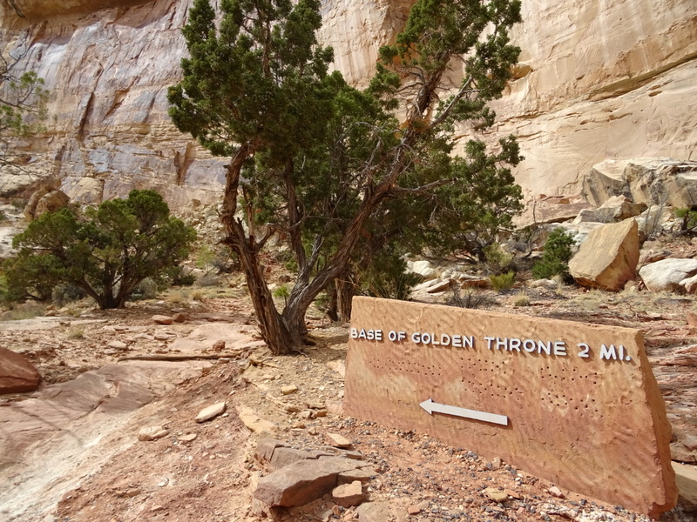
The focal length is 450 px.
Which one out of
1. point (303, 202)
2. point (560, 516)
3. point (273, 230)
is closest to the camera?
point (560, 516)

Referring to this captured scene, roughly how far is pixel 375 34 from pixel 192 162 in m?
14.4

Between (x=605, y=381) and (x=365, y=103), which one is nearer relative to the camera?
(x=605, y=381)

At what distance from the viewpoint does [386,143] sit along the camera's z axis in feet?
26.1

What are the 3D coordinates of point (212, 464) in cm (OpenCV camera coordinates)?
(-100, 149, 328)

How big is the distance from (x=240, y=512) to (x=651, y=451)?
232 centimetres

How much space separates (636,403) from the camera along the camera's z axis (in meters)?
2.51

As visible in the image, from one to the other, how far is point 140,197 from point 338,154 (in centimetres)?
887

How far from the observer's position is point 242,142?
5.96 meters

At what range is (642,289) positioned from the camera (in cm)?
1046

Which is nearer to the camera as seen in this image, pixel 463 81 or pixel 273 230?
pixel 273 230

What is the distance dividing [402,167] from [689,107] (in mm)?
17911

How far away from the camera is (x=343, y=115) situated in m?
8.30

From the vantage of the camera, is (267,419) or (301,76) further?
(301,76)

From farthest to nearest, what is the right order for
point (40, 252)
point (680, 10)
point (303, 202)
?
point (680, 10) > point (40, 252) > point (303, 202)

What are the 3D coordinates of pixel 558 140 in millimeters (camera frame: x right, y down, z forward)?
(10286, -5899, 21953)

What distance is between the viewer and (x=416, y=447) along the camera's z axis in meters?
3.26

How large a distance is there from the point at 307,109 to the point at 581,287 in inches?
352

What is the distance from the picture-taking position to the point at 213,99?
5.65 metres

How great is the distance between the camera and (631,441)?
2527 mm

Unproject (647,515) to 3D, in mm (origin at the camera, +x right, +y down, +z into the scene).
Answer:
(1627, 1385, 2441)

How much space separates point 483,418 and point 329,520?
4.11 ft

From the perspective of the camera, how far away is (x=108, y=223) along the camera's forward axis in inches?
523
